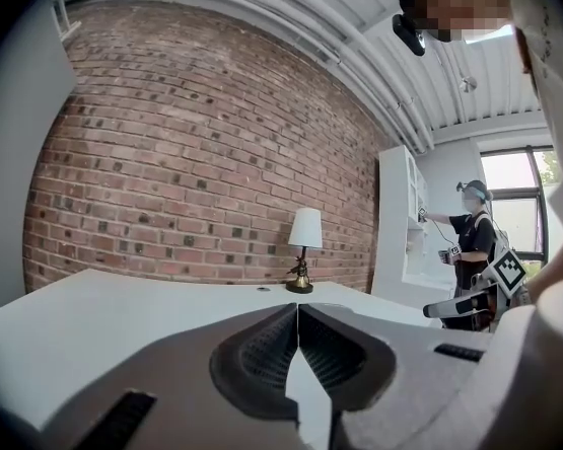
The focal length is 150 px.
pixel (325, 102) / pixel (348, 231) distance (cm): 100.3
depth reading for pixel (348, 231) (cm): 103.9
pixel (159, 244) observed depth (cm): 50.7
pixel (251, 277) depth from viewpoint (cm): 68.4
